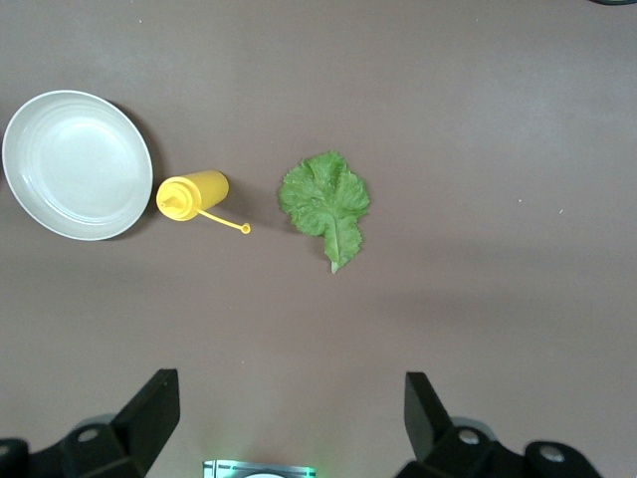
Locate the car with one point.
car not found
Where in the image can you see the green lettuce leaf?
<325, 199>
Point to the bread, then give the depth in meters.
no bread in view
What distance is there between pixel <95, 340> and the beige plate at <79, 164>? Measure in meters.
0.273
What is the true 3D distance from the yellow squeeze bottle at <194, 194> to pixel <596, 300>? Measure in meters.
0.605
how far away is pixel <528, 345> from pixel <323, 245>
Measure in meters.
0.364
